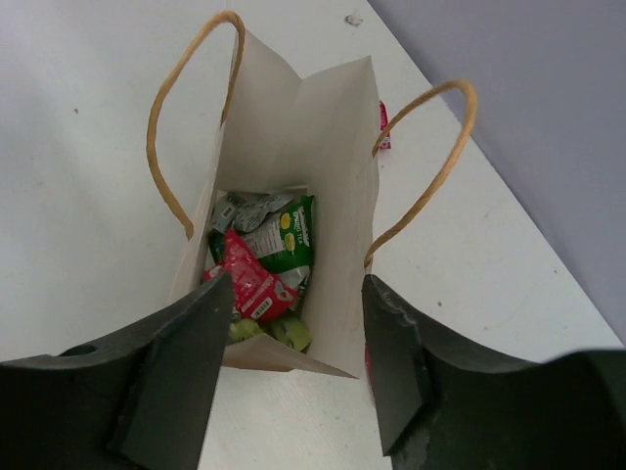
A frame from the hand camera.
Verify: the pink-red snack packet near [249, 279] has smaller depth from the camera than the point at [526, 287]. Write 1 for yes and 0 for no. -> 1
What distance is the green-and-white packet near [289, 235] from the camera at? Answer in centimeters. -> approx. 39.6 cm
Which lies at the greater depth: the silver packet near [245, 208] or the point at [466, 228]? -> the point at [466, 228]
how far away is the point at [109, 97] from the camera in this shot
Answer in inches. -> approx. 19.4 in
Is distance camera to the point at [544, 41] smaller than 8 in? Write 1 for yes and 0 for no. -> 0
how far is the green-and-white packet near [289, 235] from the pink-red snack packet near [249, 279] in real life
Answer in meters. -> approx. 0.062 m
